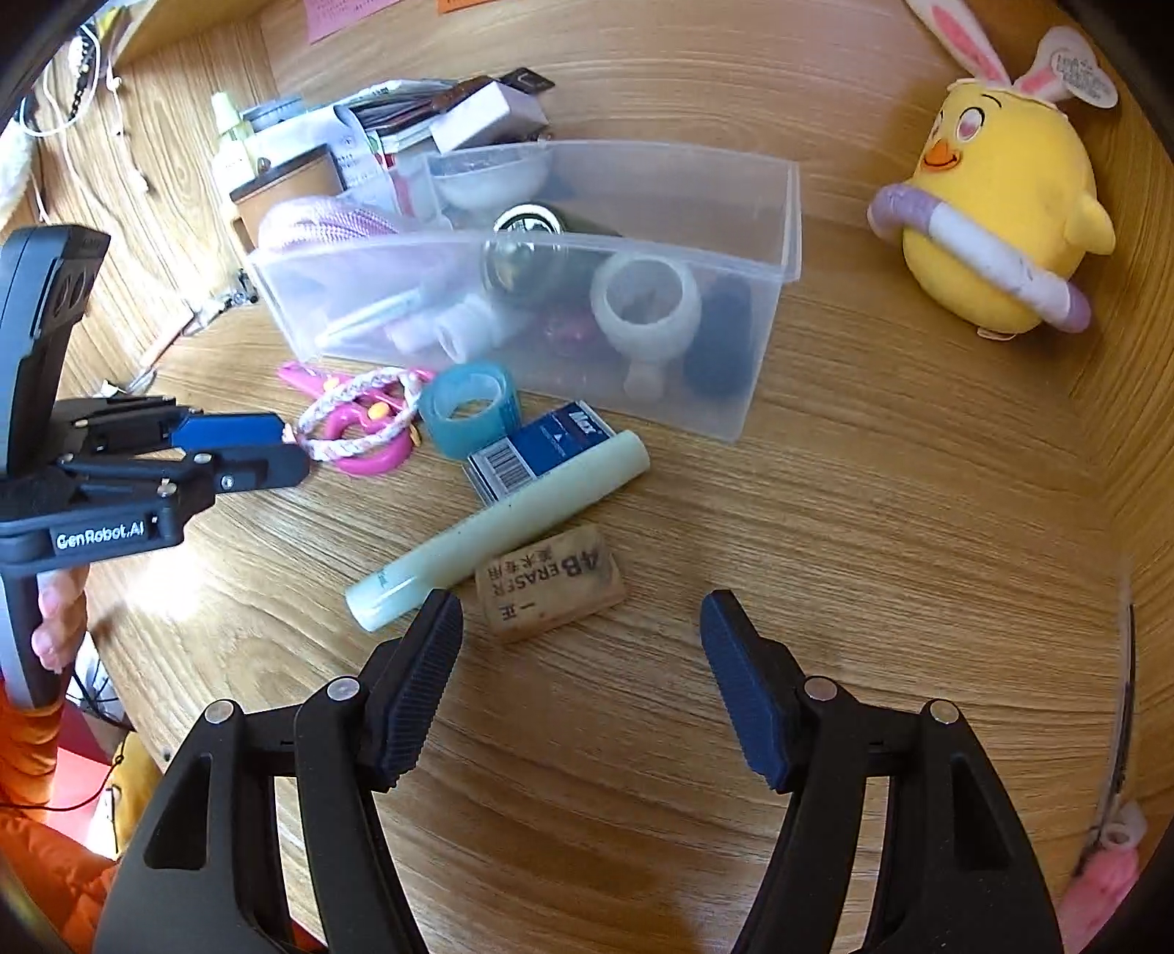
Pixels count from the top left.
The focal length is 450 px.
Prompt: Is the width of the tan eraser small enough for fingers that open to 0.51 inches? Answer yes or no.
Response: No

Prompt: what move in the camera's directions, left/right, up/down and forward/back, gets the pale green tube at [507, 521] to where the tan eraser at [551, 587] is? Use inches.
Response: 0.5 inches to the right, 0.7 inches down, 0.4 inches back

